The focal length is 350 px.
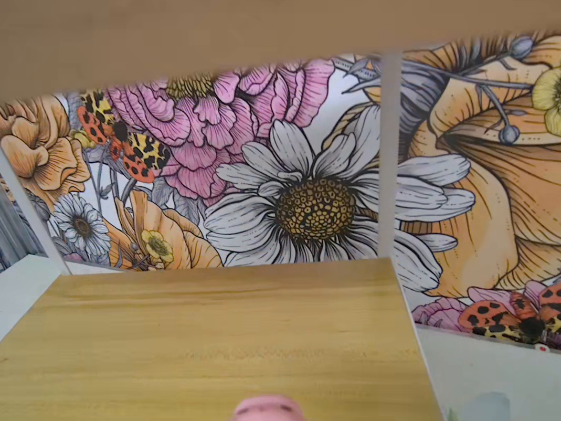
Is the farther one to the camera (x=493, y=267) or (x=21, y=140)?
(x=21, y=140)

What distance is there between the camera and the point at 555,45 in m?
0.30

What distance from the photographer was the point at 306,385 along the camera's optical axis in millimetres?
186

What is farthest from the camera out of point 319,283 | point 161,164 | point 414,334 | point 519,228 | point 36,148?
point 36,148

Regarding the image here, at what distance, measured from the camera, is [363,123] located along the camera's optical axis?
1.247ft

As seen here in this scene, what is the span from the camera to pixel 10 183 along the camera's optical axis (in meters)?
0.27

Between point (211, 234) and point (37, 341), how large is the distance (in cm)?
29.9

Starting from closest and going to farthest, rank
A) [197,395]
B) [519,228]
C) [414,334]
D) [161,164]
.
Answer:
1. [197,395]
2. [414,334]
3. [519,228]
4. [161,164]

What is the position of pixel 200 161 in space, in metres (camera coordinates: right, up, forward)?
(-0.106, 0.056, 0.474)

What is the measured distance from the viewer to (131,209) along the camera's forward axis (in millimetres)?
565

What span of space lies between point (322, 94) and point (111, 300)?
274 mm

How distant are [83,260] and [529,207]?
2.376ft

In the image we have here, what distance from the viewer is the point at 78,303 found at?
272 mm

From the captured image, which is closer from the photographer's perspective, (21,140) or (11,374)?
(11,374)

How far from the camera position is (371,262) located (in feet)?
0.91

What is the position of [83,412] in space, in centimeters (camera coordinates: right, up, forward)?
(-11.3, -10.8, 18.5)

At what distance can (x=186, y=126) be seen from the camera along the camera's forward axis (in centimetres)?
46.0

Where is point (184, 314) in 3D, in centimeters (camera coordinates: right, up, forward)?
(-7.0, -7.2, 24.6)

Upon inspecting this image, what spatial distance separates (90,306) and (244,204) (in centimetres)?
24.5

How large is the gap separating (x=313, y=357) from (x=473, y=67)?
0.891ft

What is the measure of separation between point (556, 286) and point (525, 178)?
0.12 metres

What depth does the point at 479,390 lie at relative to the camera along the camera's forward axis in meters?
0.35

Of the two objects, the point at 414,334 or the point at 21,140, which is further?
the point at 21,140
